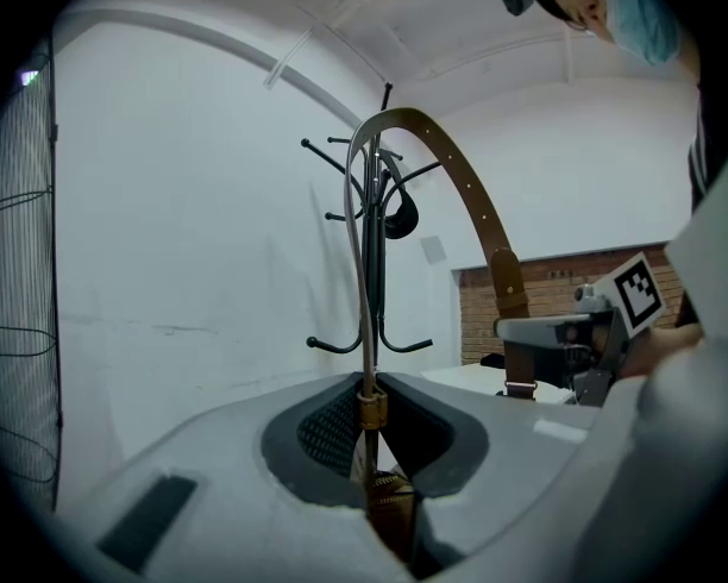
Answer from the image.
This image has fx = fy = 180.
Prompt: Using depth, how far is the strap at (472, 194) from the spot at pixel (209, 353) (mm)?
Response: 622mm

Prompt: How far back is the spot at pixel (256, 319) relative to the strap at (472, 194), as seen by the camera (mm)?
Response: 267mm

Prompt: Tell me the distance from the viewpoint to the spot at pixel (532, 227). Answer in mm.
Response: 903mm

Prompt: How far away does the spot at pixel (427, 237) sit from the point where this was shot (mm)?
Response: 1221mm

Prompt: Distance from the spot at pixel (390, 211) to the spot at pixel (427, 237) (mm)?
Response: 377mm

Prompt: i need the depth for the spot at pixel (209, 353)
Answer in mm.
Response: 362mm

